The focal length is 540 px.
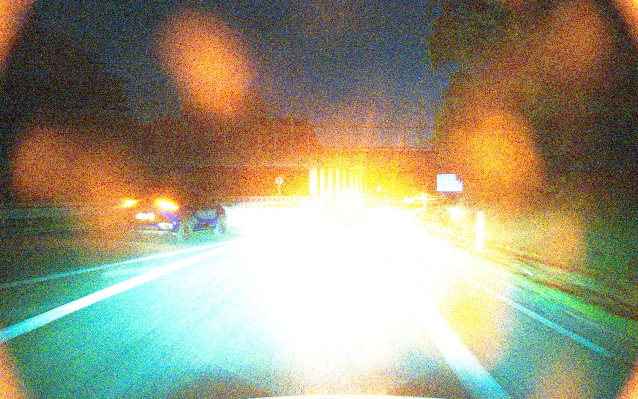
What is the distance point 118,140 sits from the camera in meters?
49.0

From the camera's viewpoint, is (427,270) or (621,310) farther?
(427,270)

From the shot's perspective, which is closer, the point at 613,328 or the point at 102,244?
the point at 613,328

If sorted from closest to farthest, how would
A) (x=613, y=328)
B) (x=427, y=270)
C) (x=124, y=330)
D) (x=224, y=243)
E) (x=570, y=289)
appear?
(x=124, y=330) < (x=613, y=328) < (x=570, y=289) < (x=427, y=270) < (x=224, y=243)

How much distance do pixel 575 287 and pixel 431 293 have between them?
114 inches

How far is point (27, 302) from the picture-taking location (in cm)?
731

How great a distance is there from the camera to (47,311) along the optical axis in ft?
22.6

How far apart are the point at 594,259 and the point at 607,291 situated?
433 centimetres

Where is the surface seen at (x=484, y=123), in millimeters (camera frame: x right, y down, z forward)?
(6284, -2720, 21052)

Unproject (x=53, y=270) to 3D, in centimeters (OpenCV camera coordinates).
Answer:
(-527, 137, 1044)

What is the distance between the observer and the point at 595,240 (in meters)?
16.0

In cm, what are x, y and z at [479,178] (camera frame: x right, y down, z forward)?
(673, -75, 2322)

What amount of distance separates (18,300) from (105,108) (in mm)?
40468

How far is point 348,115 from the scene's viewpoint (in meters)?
66.3

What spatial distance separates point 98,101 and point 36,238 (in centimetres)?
2948

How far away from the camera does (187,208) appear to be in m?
16.6

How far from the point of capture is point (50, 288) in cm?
838

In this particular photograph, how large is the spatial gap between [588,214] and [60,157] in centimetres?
4015

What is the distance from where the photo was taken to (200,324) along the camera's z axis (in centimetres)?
638

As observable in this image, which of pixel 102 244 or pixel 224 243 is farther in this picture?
pixel 224 243

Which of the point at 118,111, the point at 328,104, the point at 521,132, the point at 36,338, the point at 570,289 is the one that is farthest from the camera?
the point at 328,104

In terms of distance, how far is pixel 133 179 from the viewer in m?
71.6

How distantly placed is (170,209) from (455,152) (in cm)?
1364
